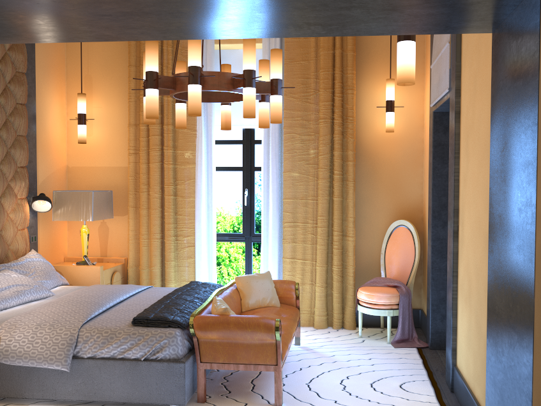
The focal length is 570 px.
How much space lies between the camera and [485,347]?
3.19 m

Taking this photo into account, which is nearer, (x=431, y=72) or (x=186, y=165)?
(x=431, y=72)

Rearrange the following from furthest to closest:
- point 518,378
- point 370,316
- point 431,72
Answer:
1. point 370,316
2. point 431,72
3. point 518,378

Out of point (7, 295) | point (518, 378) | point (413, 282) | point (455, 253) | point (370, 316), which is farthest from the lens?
point (370, 316)

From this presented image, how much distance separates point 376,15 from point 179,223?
437 centimetres

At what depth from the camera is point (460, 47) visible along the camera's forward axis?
3.98 m

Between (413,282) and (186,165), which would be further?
(186,165)

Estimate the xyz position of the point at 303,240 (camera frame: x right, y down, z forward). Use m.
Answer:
(0.34, 0.39, 5.92)

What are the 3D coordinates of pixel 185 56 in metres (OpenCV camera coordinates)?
(-0.89, -1.54, 6.00)

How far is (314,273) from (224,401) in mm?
2260

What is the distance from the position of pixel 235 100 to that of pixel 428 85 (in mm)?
2227

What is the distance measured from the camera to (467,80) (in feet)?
12.4

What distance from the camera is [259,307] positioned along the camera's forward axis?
4.99 metres

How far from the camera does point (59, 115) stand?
20.5 feet

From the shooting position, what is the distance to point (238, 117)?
634cm

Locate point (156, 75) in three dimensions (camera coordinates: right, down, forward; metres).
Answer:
(-0.78, -0.87, 3.90)

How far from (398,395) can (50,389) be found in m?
2.39

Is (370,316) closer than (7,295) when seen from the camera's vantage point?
No

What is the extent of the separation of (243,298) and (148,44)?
229 centimetres

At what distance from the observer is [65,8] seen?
2.00 metres

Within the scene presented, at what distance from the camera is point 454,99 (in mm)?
4014

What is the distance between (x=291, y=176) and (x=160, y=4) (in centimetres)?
402

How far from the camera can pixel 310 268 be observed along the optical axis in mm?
5915
